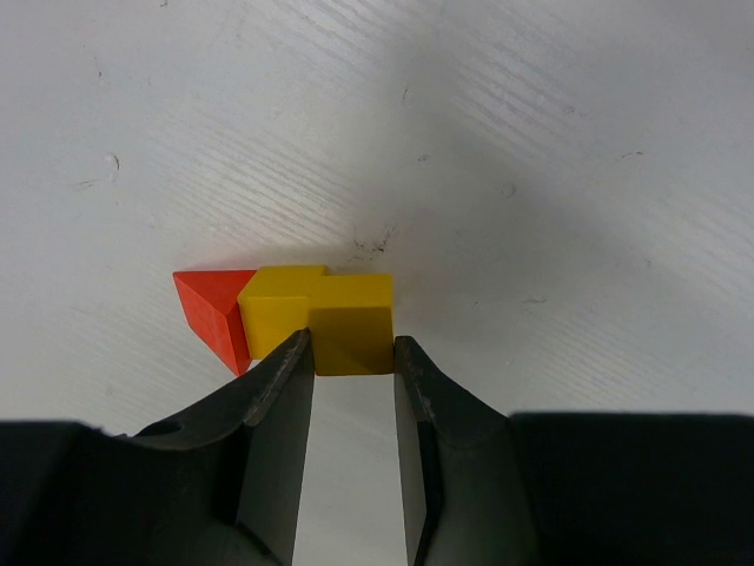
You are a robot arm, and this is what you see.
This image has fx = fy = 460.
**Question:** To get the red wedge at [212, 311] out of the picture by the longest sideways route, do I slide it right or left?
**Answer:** Right

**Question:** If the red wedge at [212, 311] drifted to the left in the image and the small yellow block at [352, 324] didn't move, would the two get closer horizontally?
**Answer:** No

